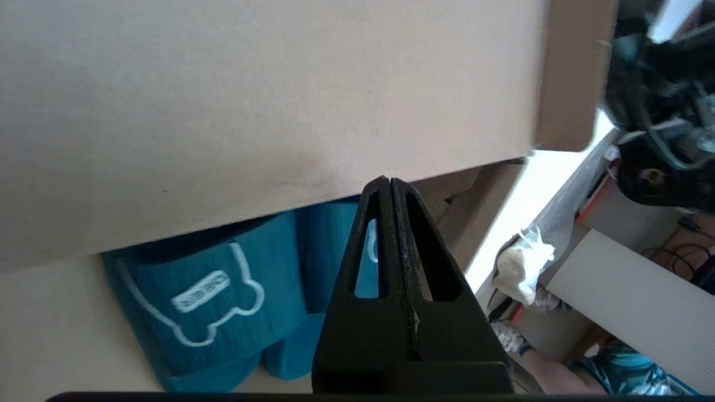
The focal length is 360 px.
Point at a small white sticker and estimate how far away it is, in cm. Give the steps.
Pixel: (207, 288)
Edge pixels: (177, 308), (227, 275)
Size in the image = sqrt((227 - 177)^2 + (308 - 275)^2) = 60 px
True size: about 2.9 cm
Distance from the camera = focal length * true size / size in the image = 360 * 2.9 / 60 = 17.4 cm
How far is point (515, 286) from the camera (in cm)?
92.0
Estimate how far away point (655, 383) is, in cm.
113.9
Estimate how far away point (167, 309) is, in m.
0.176
